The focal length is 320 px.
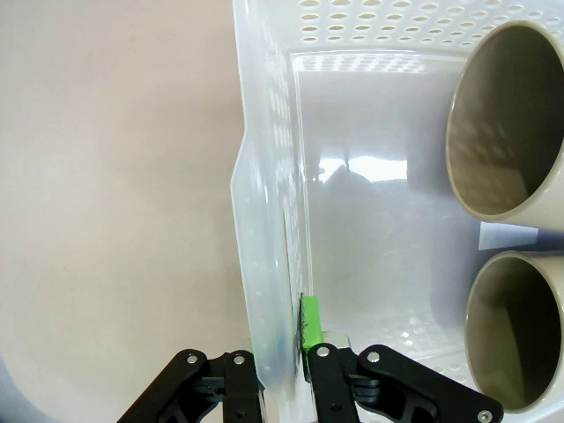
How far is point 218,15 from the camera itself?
155 millimetres

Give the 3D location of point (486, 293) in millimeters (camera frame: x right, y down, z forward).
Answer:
(122, 47, 160)

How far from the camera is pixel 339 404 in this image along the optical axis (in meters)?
0.07

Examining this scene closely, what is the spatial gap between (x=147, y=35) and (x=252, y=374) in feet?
0.62

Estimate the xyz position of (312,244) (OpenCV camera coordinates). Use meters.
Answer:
(0.018, 0.016, 0.182)

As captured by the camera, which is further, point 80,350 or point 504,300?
point 80,350

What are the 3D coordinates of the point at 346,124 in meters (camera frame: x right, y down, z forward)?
(0.034, -0.048, 0.160)

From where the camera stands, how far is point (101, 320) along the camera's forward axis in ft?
0.72

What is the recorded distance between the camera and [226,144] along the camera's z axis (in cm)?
17.4

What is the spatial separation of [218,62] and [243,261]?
0.13m

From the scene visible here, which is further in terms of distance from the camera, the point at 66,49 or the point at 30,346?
the point at 30,346

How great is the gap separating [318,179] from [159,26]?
134mm

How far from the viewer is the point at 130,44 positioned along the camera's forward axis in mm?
163

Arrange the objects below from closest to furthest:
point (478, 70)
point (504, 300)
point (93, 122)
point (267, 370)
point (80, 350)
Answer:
point (267, 370) < point (478, 70) < point (504, 300) < point (93, 122) < point (80, 350)

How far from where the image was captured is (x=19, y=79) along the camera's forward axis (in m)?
0.18

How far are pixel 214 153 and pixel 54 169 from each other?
0.13m

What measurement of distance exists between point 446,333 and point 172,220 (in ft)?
0.63

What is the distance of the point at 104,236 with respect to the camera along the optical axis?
19.8 centimetres

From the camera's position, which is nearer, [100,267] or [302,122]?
[302,122]

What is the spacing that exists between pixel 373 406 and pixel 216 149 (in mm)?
148

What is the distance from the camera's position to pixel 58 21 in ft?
0.53

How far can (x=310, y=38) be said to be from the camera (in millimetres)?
131

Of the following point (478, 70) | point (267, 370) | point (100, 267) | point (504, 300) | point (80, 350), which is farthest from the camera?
point (80, 350)
